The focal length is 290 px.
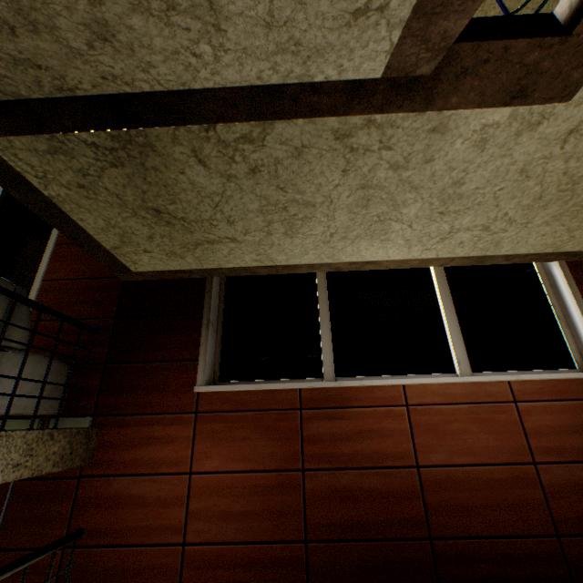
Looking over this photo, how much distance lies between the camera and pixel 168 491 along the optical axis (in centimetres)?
255

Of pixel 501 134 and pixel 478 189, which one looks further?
pixel 478 189

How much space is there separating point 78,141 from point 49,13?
0.90 m

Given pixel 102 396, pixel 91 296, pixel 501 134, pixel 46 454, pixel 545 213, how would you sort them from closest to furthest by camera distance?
1. pixel 501 134
2. pixel 46 454
3. pixel 545 213
4. pixel 102 396
5. pixel 91 296

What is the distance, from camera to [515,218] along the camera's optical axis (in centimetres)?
253

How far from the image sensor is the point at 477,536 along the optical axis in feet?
7.68

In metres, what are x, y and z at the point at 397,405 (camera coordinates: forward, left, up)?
(2.75, -1.00, -1.08)

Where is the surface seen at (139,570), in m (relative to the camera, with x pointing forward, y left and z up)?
(2.34, 1.22, -2.24)

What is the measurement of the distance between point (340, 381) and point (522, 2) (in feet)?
18.2

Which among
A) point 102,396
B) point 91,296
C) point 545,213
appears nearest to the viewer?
point 545,213

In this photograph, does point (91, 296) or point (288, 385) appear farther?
point (91, 296)

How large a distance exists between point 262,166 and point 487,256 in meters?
2.63

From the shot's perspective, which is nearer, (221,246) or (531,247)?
(221,246)

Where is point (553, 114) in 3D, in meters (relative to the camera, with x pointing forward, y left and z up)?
(1.66, -1.49, 1.01)

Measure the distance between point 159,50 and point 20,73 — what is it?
2.12 ft

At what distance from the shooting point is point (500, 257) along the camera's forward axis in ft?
10.4

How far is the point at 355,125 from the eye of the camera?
1.68m

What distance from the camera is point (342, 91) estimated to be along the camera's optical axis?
59.3 inches

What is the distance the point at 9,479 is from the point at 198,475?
1286mm

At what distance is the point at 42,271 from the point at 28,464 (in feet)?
7.67

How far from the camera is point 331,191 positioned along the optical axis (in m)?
2.17

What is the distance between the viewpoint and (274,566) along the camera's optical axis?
2314mm

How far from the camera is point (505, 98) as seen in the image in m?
1.57
